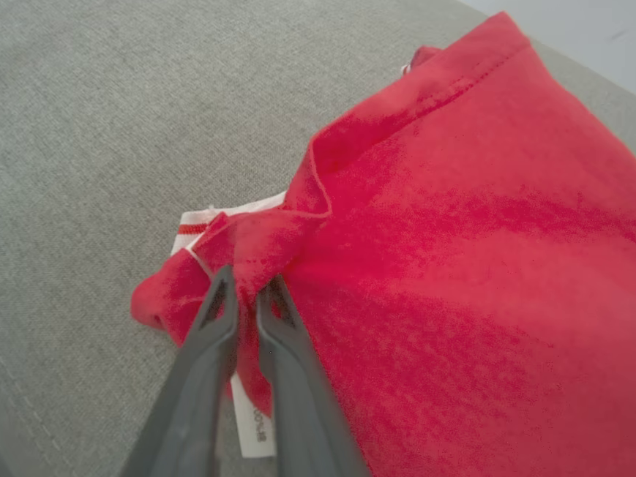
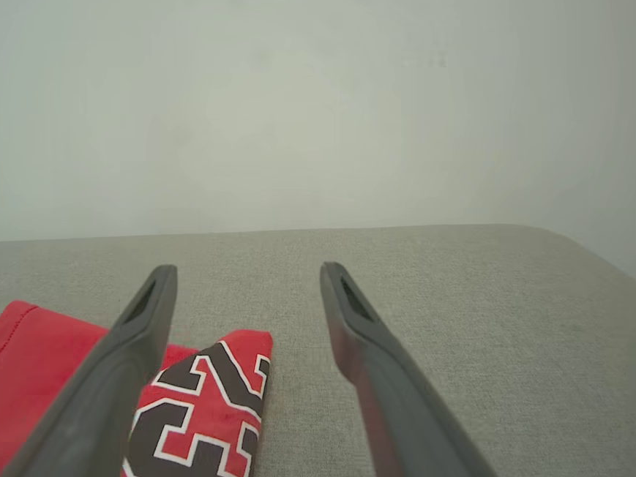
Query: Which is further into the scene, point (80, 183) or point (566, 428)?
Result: point (80, 183)
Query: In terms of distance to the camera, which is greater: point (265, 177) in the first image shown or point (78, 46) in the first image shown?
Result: point (78, 46) in the first image shown
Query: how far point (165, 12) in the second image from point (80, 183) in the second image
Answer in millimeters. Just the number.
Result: 342
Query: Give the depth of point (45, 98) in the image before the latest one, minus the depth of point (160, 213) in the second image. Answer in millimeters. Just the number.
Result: -497
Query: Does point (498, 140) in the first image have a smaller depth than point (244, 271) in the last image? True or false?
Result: True.
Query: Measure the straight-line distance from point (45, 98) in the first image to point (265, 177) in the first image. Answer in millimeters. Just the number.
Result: 124
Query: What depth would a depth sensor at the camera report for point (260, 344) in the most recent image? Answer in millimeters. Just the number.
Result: 244
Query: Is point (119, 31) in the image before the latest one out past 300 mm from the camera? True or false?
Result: False.
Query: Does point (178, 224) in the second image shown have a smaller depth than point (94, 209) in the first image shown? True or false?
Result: False.
